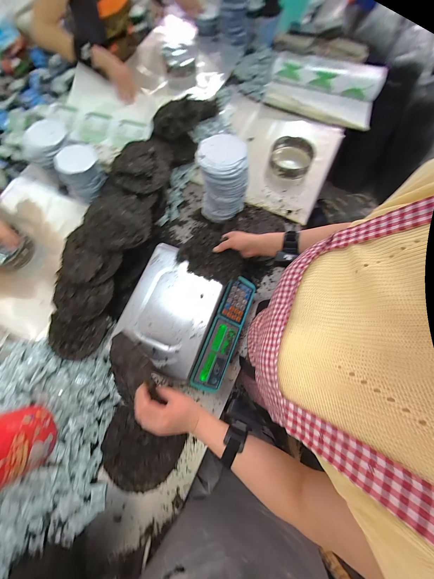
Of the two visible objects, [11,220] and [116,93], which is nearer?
[11,220]

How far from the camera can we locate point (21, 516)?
0.554 metres

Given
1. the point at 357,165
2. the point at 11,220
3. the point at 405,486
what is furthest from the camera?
the point at 357,165

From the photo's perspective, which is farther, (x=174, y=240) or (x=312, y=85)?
(x=312, y=85)

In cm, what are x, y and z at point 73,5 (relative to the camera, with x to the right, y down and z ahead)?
(-59.1, -116.6, 89.6)

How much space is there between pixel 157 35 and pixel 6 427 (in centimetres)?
200.4

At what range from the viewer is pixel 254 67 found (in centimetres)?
109.4

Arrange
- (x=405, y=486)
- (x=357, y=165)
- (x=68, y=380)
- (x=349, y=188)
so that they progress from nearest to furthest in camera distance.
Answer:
1. (x=405, y=486)
2. (x=68, y=380)
3. (x=357, y=165)
4. (x=349, y=188)

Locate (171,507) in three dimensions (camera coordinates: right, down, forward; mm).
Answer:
(-122, 591, 591)

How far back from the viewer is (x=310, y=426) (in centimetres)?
21.3

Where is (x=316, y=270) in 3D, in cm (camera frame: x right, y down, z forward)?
(12.7, -2.4, 27.9)

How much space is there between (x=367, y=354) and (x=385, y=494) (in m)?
0.099

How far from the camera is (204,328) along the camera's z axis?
1.851 feet

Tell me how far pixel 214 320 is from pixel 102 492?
21.81 inches

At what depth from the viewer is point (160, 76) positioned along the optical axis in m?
1.194

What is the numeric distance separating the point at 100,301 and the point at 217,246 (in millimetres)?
397

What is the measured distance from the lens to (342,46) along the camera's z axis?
3.528 ft

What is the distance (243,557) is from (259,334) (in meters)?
0.454

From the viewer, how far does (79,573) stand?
0.513 meters

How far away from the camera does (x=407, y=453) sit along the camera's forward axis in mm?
156

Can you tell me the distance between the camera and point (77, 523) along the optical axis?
0.564 metres

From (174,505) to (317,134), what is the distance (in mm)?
1422

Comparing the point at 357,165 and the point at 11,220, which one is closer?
the point at 11,220
